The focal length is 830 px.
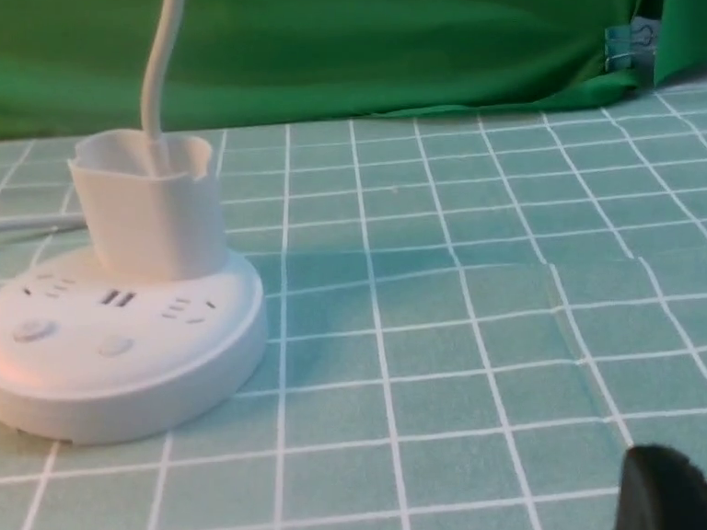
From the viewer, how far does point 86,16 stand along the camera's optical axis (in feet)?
1.962

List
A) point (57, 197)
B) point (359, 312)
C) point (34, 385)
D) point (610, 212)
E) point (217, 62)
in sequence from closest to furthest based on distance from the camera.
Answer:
point (34, 385) → point (359, 312) → point (610, 212) → point (57, 197) → point (217, 62)

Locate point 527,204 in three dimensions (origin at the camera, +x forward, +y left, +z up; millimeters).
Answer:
(488, -103, 36)

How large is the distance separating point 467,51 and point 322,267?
23.6cm

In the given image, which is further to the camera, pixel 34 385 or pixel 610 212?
pixel 610 212

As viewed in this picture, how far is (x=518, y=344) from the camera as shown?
0.383 m

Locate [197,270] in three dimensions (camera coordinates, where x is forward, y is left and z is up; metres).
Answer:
(0.402, 0.074, -0.003)

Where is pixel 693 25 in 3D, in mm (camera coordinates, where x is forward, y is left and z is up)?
(588, -242, 171)

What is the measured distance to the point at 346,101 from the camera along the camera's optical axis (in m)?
0.617

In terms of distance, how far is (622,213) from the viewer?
0.468 metres

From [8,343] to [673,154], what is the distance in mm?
397

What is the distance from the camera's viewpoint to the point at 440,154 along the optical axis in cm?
55.6

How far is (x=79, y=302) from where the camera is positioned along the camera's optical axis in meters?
0.397

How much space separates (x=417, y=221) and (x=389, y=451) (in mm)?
183

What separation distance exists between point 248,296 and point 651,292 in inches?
7.73

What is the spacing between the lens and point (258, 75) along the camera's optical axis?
0.617 m

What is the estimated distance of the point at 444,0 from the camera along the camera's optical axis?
1.928ft

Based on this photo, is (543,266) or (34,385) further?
(543,266)

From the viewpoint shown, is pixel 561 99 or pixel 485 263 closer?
pixel 485 263

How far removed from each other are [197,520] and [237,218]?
231 millimetres

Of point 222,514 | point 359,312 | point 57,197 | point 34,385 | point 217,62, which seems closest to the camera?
point 222,514

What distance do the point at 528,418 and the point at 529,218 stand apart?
164 mm

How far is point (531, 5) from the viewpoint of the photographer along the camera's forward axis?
588 mm
